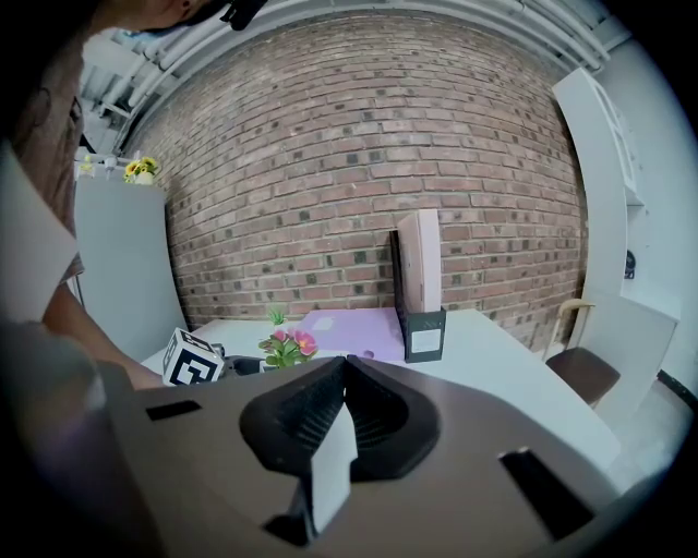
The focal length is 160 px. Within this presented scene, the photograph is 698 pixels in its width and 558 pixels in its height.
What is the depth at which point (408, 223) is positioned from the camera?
35.6 centimetres

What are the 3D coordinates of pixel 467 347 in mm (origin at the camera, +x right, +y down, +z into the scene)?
(305, 182, 357)

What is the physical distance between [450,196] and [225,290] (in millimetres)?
1028

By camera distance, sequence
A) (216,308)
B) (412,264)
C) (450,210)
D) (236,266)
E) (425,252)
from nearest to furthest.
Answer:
1. (425,252)
2. (412,264)
3. (450,210)
4. (236,266)
5. (216,308)

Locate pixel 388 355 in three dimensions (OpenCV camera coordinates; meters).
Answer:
(0.091, 0.185, 0.360)

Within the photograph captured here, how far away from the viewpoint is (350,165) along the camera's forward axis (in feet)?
1.68

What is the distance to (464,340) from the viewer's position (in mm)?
385

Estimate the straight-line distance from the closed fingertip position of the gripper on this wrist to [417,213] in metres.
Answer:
0.29

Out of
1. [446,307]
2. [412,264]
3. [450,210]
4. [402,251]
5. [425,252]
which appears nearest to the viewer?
[425,252]

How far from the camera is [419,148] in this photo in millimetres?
473

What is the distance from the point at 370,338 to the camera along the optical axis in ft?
1.33

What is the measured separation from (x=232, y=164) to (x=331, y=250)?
59.7 cm

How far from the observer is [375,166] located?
50.5 centimetres

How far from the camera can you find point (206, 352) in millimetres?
169

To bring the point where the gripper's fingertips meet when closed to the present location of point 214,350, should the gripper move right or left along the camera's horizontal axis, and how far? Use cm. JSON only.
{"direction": "left", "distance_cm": 19.1}

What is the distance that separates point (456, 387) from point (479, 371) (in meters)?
0.34

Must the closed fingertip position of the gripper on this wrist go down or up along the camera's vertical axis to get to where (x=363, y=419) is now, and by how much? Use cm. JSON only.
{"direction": "down", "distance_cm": 3.2}

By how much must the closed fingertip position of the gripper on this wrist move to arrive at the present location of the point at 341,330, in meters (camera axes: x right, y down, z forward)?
(-0.016, 0.101, 0.353)

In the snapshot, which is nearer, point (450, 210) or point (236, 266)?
point (450, 210)

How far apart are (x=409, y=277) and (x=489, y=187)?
1.665 ft

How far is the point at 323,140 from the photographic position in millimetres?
499

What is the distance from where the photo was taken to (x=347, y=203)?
21.38 inches

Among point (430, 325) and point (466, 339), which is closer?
point (430, 325)

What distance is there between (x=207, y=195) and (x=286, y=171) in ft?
1.42

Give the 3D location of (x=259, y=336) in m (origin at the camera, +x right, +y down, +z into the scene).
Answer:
(-0.335, 0.219, 0.546)

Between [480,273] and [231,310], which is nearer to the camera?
[480,273]

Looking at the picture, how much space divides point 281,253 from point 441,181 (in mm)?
643
